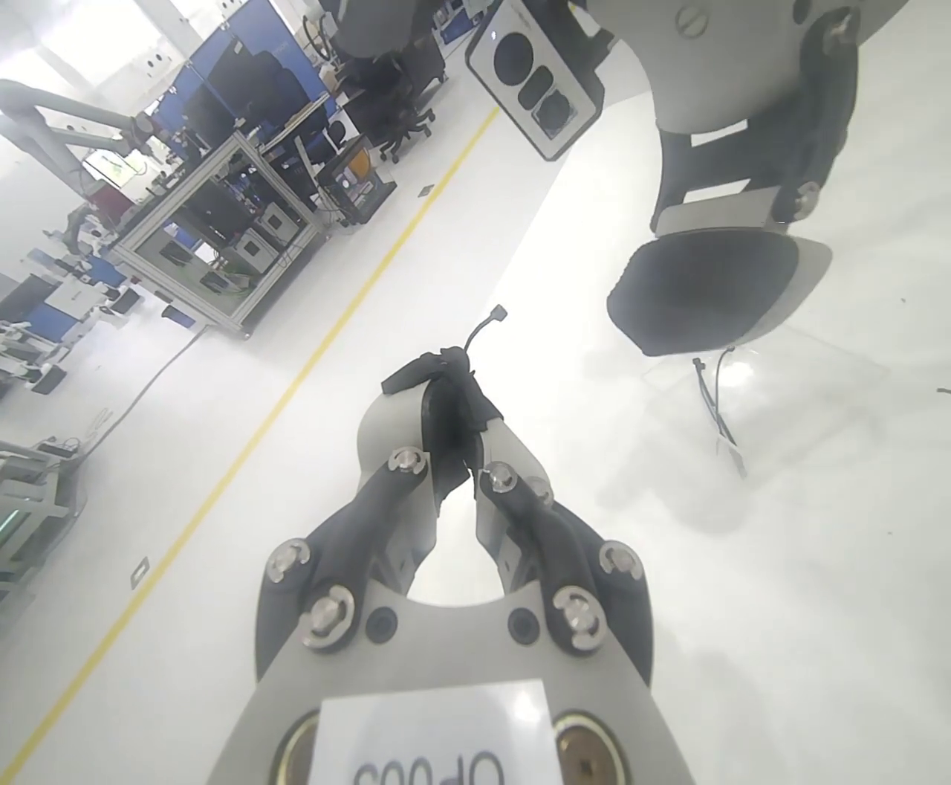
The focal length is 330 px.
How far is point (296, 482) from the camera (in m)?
1.568
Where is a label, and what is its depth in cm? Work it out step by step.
Position in the image: (487, 734)
Edges: (318, 732), (553, 732)
Size in pixels = 553 - 318 = 235 px
Actual size ≈ 3.4 cm
Depth = focal length * actual size / size in pixels = 330 * 3.4 / 235 = 4.8 cm
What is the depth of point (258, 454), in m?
1.848
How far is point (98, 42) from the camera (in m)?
3.657
